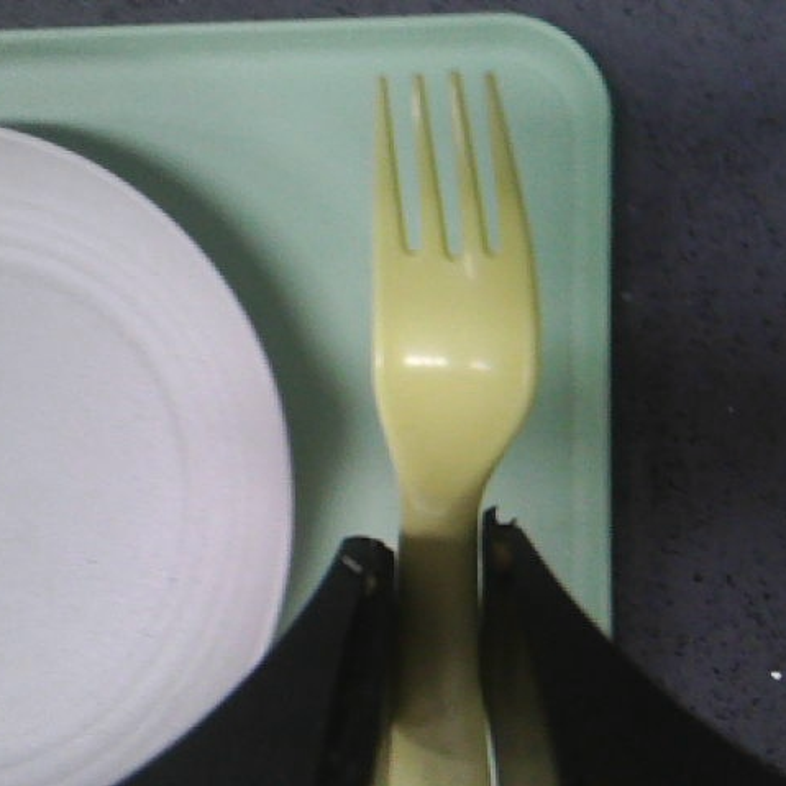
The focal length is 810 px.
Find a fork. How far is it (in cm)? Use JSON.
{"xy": [455, 310], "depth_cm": 11.3}
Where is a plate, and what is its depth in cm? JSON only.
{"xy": [99, 491], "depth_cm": 24.8}
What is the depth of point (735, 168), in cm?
24.5
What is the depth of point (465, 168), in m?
0.12
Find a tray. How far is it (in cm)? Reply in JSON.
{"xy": [237, 122], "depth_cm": 25.0}
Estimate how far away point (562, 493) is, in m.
0.24
